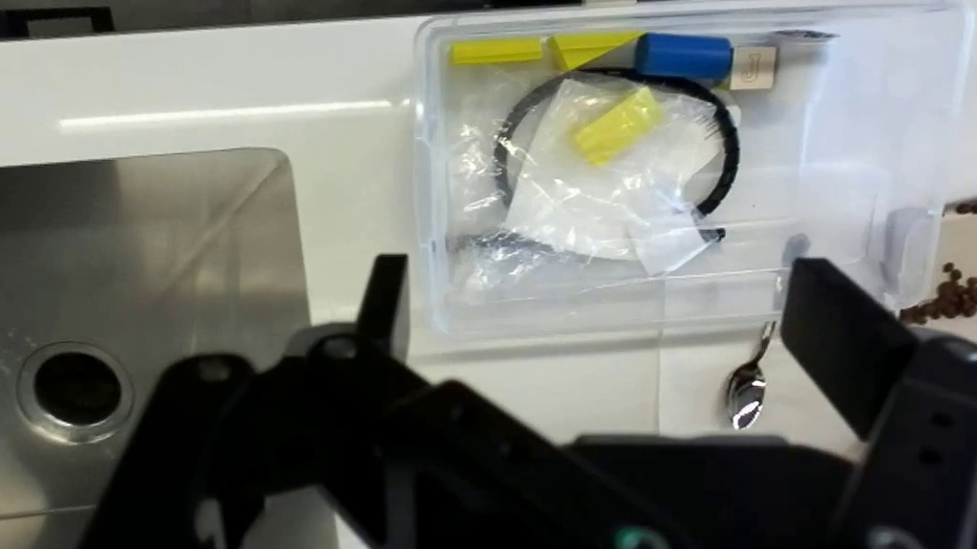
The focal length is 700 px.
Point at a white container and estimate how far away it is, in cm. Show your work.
Position in the image: (848, 127)
Edges: (688, 1), (704, 326)
Size in pixels = sqrt((704 - 688)^2 + (326 - 1)^2) = 325 px
Real size: about 25.6 cm
Depth = focal length * real size / size in pixels = 700 * 25.6 / 325 = 55.1 cm
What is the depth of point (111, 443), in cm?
58.5
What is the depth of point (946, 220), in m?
0.569
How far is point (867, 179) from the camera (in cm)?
55.6
